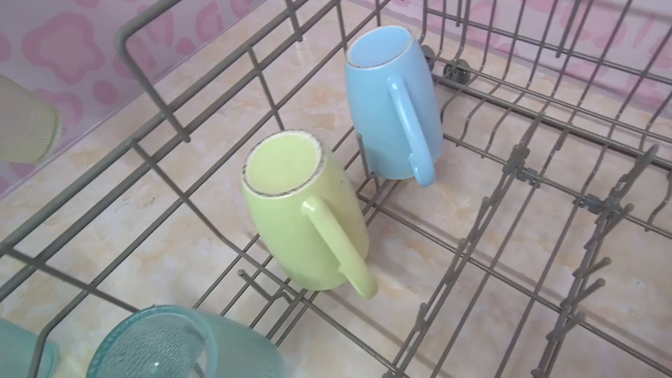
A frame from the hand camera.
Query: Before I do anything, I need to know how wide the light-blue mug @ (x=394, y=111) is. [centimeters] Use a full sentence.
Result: Edge to edge, the light-blue mug @ (x=394, y=111) spans 7.2 cm.
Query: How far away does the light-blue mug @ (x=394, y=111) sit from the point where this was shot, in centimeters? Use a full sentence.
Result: In this image, the depth of the light-blue mug @ (x=394, y=111) is roughly 27.4 cm.
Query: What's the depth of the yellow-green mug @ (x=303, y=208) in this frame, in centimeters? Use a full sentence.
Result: Along the camera's viewing axis, the yellow-green mug @ (x=303, y=208) is 21.4 cm out.
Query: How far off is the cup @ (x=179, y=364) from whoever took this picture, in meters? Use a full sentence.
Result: The distance from the camera to the cup @ (x=179, y=364) is 0.178 m.
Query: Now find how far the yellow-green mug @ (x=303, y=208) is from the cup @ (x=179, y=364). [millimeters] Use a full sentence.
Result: The Euclidean distance from the cup @ (x=179, y=364) to the yellow-green mug @ (x=303, y=208) measures 104 mm.
